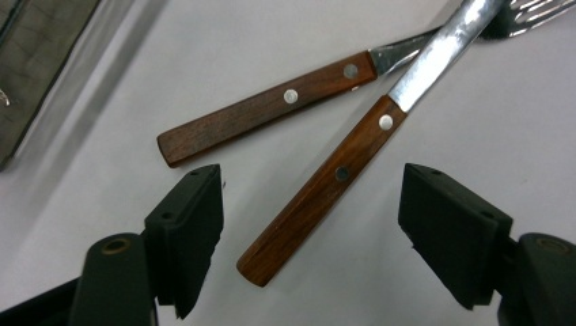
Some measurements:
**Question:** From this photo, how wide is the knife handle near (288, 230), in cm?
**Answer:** 1.5 centimeters

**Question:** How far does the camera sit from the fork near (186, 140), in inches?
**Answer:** 5.0 inches

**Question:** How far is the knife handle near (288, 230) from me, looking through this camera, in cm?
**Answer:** 12.7 centimeters

